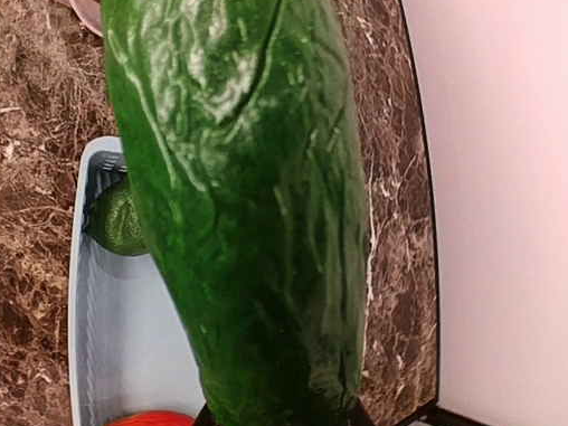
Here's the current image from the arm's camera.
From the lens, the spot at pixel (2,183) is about 26.6 cm away.
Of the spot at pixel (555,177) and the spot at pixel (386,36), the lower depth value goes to the spot at pixel (555,177).
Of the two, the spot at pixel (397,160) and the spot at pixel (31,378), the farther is the spot at pixel (397,160).
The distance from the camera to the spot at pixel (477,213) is 52.3 cm.
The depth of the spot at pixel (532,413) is 45.5 cm.
